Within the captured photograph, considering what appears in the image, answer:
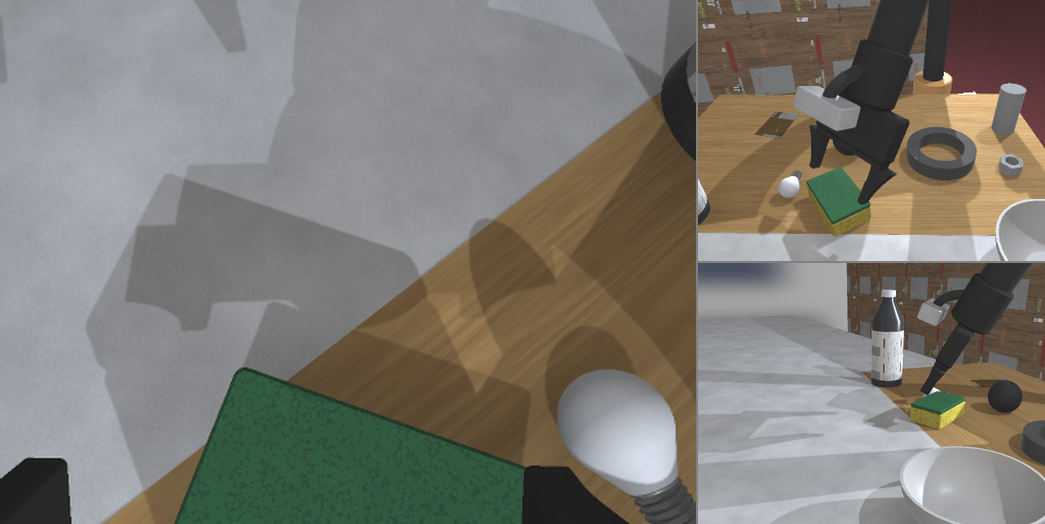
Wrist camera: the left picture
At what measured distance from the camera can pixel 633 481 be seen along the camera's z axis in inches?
5.44

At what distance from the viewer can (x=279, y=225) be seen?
0.580 ft

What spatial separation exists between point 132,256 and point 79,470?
65 millimetres

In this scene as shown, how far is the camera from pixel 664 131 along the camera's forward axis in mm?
204

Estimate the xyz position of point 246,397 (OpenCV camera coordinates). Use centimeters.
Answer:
(-2.5, 3.3, 12.6)

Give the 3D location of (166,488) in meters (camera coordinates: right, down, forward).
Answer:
(-0.052, 0.064, 0.146)

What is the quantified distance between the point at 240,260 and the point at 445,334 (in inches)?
2.82

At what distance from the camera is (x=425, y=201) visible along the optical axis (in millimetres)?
185

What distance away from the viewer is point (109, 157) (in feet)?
0.59

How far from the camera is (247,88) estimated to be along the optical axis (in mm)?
195

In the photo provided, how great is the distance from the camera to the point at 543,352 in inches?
6.67

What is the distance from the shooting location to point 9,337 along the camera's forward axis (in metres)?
0.16

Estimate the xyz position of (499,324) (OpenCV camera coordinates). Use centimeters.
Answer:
(5.0, 2.0, 17.1)

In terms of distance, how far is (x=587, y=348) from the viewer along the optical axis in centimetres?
17.1
